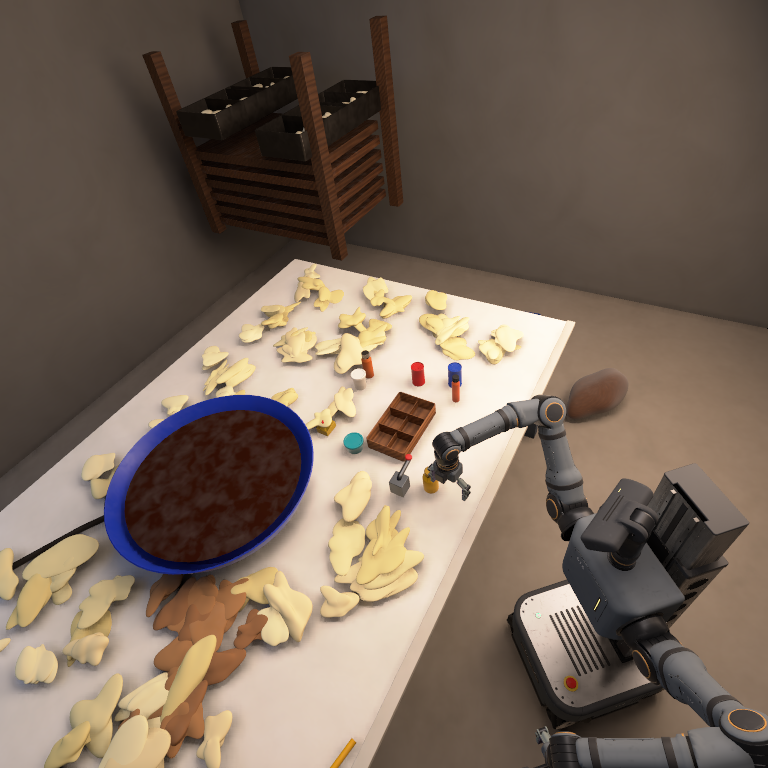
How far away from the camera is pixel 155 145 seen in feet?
10.311

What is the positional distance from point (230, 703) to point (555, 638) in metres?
1.129

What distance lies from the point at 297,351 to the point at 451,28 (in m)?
2.163

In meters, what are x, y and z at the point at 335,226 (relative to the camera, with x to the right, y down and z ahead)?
(-0.271, -0.880, 2.719)

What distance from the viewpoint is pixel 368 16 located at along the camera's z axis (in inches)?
118.13

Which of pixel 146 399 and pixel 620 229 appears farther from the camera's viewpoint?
pixel 620 229

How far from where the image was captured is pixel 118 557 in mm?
1606

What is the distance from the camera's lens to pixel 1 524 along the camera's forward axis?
5.745ft

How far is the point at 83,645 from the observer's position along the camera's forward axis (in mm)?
1378

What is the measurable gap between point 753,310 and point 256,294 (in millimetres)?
3002

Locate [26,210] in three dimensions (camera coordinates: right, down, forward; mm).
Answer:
(-1929, -936, 2626)

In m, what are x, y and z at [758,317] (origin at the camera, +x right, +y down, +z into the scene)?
(2.332, -0.414, 3.032)

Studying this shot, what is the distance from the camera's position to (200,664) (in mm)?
1305

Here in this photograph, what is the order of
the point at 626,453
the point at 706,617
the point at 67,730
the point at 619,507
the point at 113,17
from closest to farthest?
the point at 619,507, the point at 67,730, the point at 706,617, the point at 626,453, the point at 113,17

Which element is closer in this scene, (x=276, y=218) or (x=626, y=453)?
(x=626, y=453)

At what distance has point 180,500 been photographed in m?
1.605

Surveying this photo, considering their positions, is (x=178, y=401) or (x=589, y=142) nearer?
(x=178, y=401)

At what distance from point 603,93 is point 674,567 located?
99.87 inches

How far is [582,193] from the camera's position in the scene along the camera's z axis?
306.5 centimetres

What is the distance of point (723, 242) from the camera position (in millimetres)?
2850

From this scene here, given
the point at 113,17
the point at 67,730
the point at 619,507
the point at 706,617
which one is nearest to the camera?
the point at 619,507

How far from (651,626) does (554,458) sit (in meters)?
0.468

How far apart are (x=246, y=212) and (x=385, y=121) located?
3.334ft
